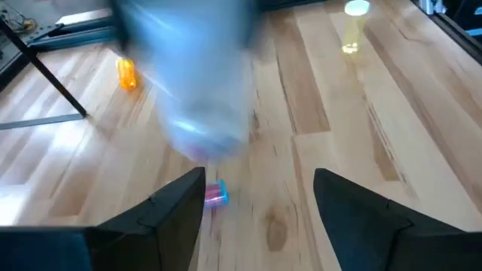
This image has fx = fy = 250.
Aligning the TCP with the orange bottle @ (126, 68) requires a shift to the left.
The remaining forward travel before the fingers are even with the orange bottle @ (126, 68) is 12 in.
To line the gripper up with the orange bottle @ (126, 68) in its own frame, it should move 8 in to the left and 1 in up.
